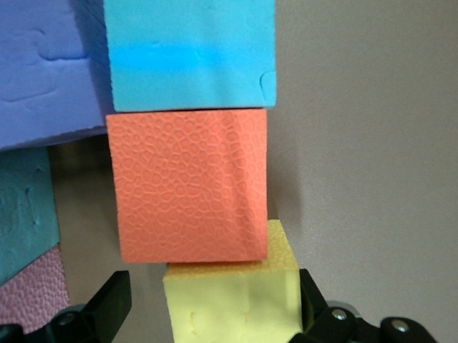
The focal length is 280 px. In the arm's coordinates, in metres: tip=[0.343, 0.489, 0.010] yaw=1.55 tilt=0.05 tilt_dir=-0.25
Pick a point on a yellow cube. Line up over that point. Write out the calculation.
Yellow cube: at (232, 299)
Going straight down, the gripper lands at: (212, 273)
Offset right in the picture ≈ 0.012 m
Offset up in the picture ≈ 0.014 m (measured parallel to the ground, though from here the point appears below the landing spot)
Picture right, in the arm's axes = (cos(yaw), sin(yaw)) = (cos(1.55), sin(1.55)) = (0.021, 1.000)
Picture up, in the arm's axes = (-sin(yaw), cos(yaw)) = (-1.000, 0.021)
Move = offset right · picture right + offset up · picture up = 0.012 · (0.021, 1.000) + 0.014 · (-1.000, 0.021) = (-0.014, 0.012) m
Goal = tip + move = (0.343, 0.489) + (-0.014, 0.012) = (0.329, 0.501) m
Distance to move = √((-0.014)² + 0.012²) = 0.018 m
Lined up already (within 0.02 m)? 0.018 < 0.02, so yes
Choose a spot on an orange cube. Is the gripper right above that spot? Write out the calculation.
Orange cube: at (189, 189)
Going straight down, the gripper lands at: (212, 273)
Offset right in the picture ≈ -0.004 m
Offset up in the picture ≈ 0.062 m
Picture right, in the arm's axes = (cos(yaw), sin(yaw)) = (cos(1.55), sin(1.55)) = (0.021, 1.000)
Picture up, in the arm's axes = (-sin(yaw), cos(yaw)) = (-1.000, 0.021)
Move = offset right · picture right + offset up · picture up = -0.004 · (0.021, 1.000) + 0.062 · (-1.000, 0.021) = (-0.062, -0.003) m
Goal = tip + move = (0.343, 0.489) + (-0.062, -0.003) = (0.281, 0.486) m
Distance to move = √((-0.062)² + (-0.003)²) = 0.062 m
Lined up (within 0.02 m)? 0.062 ≥ 0.02, so no
